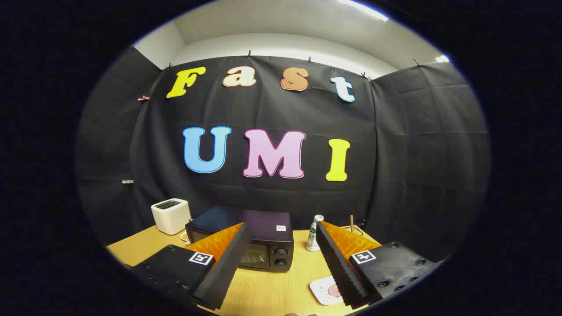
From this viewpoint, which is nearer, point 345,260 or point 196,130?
point 345,260

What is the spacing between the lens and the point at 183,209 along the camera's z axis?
1.839 ft

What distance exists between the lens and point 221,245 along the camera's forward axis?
87mm

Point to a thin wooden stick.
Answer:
[351,223]

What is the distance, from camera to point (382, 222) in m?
0.852

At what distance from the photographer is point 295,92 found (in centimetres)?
87.0

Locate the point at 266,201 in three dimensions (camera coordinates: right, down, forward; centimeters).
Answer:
(-10.9, 25.9, 83.0)

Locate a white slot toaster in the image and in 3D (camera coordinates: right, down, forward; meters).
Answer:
[171, 215], at (-0.514, 0.268, 0.460)

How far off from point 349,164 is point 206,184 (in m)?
0.947

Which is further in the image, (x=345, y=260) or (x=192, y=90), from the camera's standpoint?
(x=192, y=90)

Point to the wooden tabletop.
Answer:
(263, 294)

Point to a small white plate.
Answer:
[322, 292]

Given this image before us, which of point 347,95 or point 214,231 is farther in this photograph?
point 347,95

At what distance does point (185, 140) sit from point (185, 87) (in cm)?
50.7

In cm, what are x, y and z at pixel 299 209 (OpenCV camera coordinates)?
(9.5, 32.7, 86.1)

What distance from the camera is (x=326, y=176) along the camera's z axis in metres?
0.895

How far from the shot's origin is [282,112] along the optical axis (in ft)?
2.802

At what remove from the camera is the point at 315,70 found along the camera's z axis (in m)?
0.896

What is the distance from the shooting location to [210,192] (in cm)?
77.8

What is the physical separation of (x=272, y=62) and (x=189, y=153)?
3.202 ft

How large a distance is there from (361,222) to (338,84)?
4.267 feet

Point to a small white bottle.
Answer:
[312, 241]

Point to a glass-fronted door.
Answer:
(257, 254)
